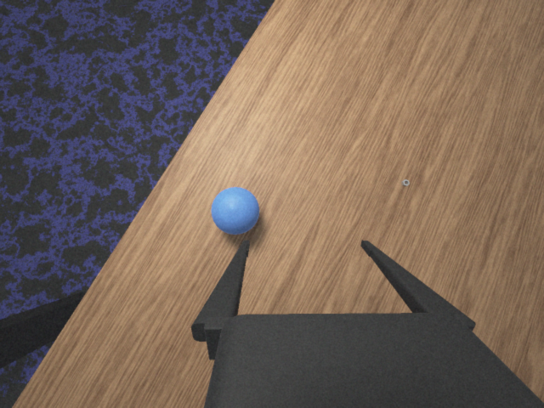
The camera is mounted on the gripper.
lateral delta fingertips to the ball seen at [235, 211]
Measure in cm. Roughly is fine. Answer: 7 cm to the left
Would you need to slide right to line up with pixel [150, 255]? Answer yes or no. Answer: No
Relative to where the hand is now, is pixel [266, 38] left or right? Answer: Left
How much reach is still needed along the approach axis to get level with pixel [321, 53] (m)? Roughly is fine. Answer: 0.28 m
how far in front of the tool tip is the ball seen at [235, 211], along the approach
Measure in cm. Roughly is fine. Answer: 8 cm
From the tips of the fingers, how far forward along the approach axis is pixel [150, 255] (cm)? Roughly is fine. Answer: 10 cm
